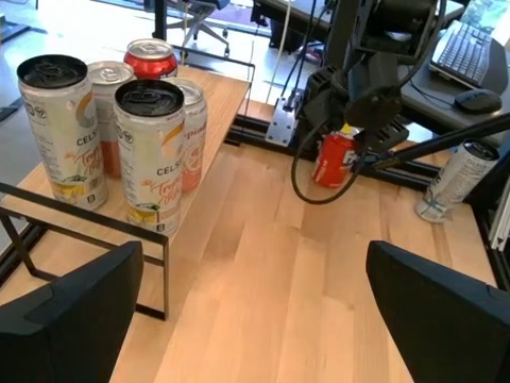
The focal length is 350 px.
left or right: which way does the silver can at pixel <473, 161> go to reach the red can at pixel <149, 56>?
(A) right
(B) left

B

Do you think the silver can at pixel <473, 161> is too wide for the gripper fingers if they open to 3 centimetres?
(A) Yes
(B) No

A

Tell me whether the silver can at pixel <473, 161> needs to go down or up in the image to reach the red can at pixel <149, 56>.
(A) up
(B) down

A

